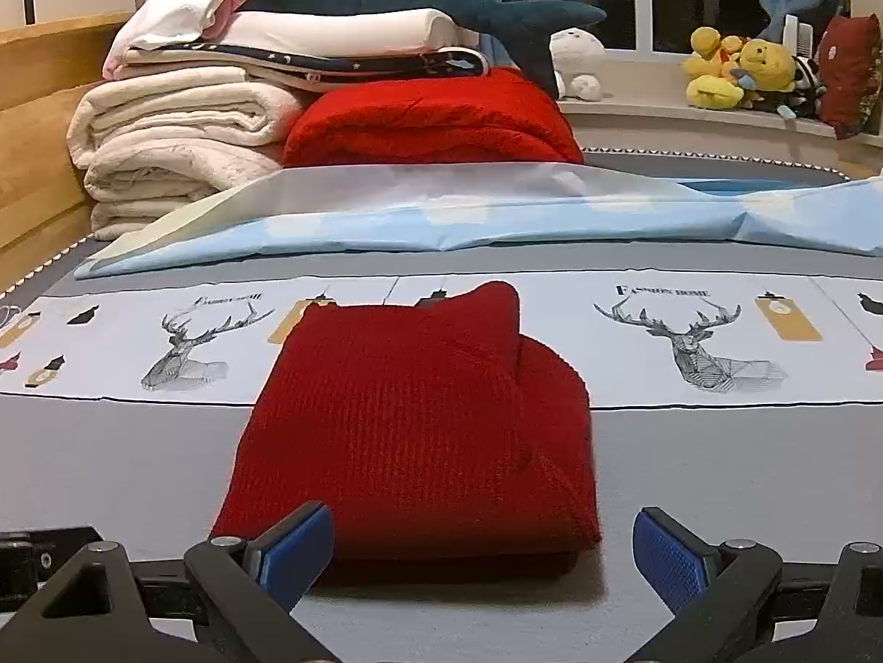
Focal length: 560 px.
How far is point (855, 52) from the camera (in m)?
1.12
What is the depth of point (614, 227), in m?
0.88
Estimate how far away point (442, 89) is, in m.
0.96
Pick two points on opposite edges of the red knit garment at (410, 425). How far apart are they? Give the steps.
True size ≈ 26.6 cm
Endpoints: (247, 423), (591, 428)
Size in pixels = √((591 - 247)² + (428 - 423)²) = 344 px
